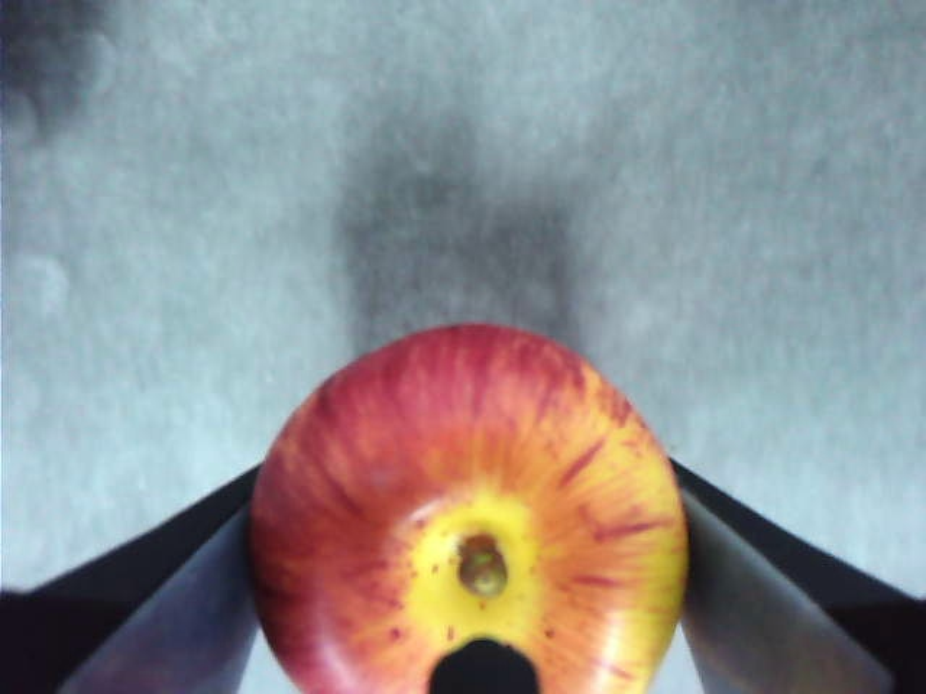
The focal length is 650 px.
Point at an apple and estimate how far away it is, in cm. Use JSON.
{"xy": [465, 490], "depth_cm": 8.9}
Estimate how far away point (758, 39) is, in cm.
13.9
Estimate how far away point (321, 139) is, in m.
0.15
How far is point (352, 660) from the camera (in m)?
0.09
